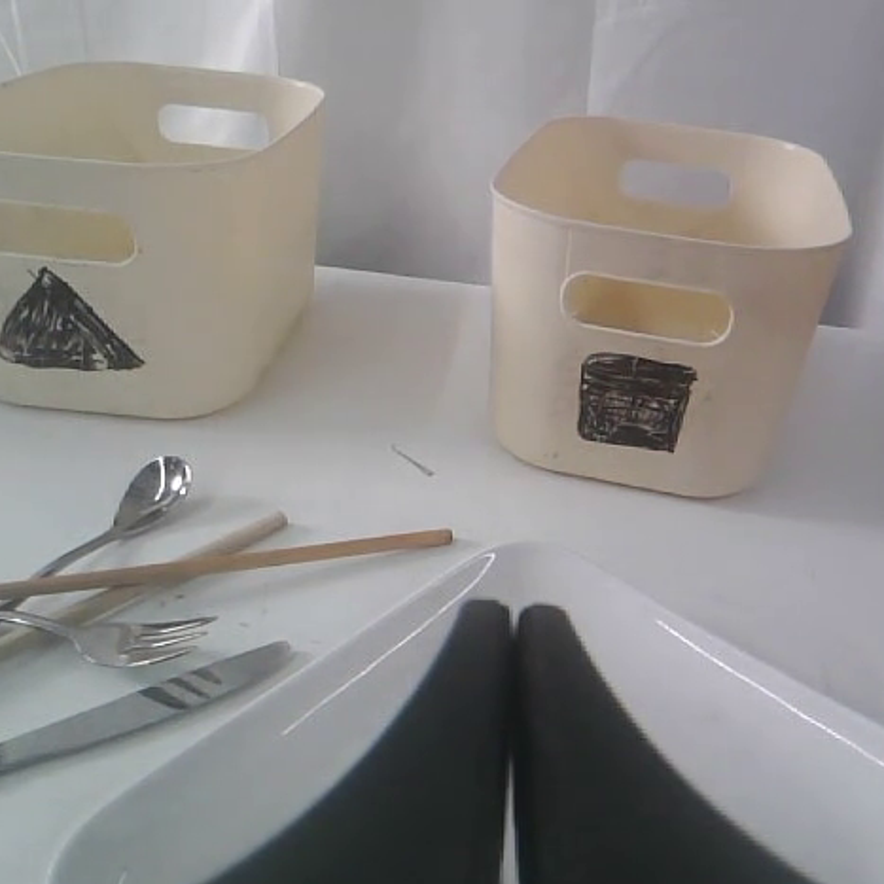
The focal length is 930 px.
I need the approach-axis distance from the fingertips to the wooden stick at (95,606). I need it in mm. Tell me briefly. Something like 233 mm.
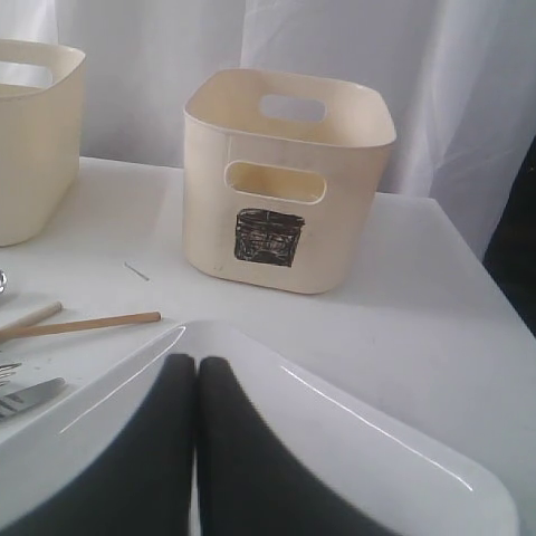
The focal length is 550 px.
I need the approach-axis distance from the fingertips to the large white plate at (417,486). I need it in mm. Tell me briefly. Something like 142 mm.
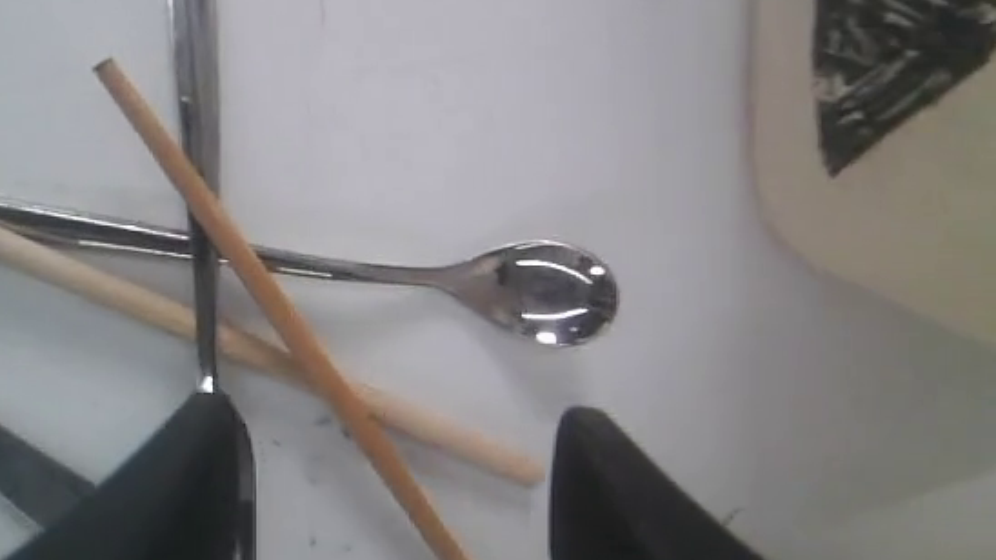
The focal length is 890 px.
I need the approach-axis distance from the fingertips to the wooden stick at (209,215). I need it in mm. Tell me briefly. Something like 102 mm.
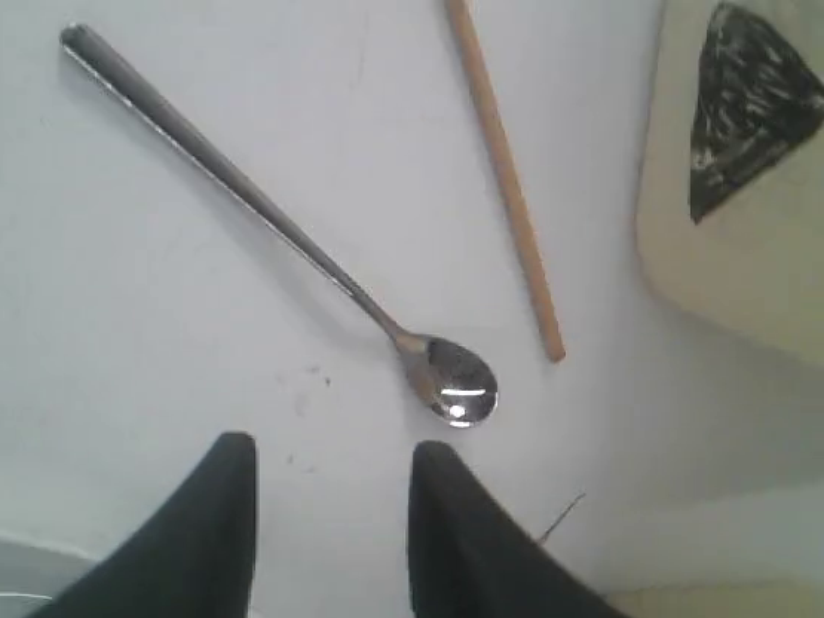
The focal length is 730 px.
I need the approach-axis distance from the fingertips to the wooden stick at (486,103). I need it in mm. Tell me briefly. Something like 180 mm.
